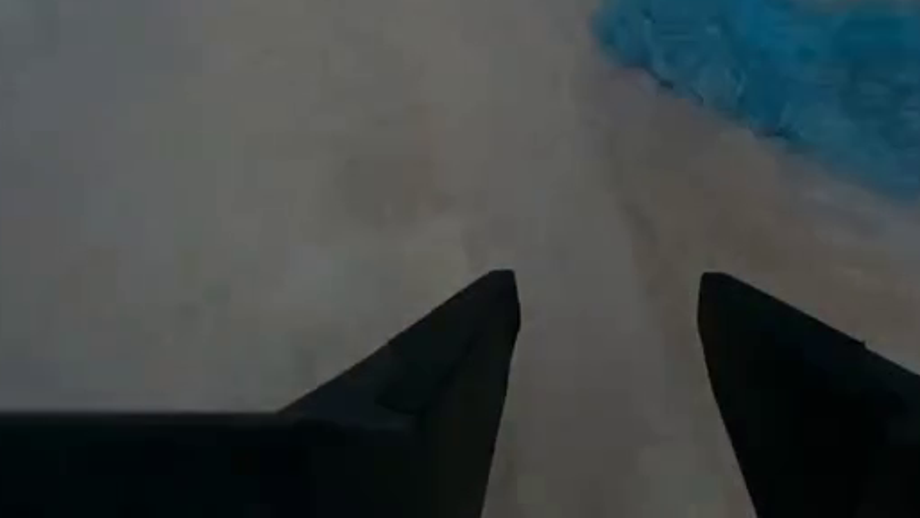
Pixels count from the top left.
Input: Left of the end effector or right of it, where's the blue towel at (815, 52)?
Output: right
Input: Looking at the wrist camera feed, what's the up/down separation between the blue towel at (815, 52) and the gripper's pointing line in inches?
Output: up by 1.5 in
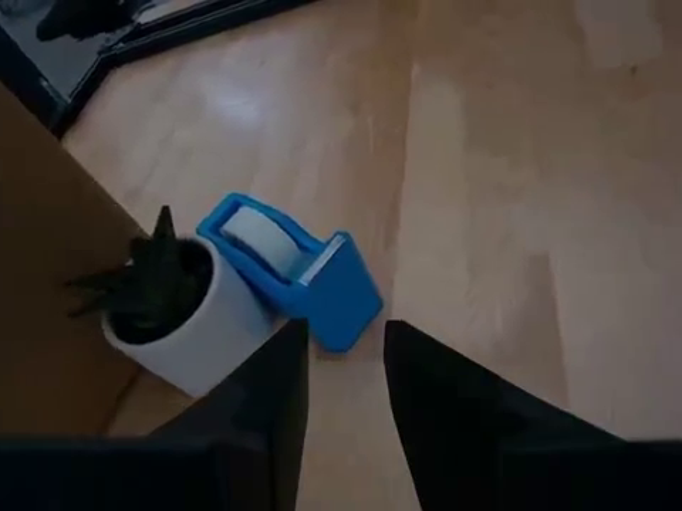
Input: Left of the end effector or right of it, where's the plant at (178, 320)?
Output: left
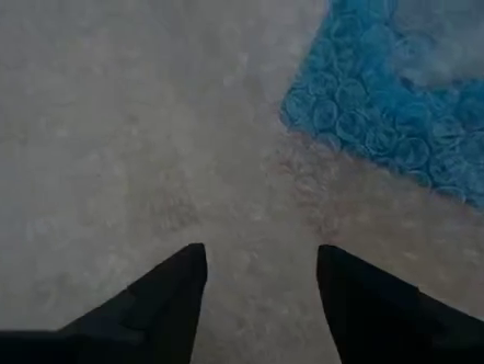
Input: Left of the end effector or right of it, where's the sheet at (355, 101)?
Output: right
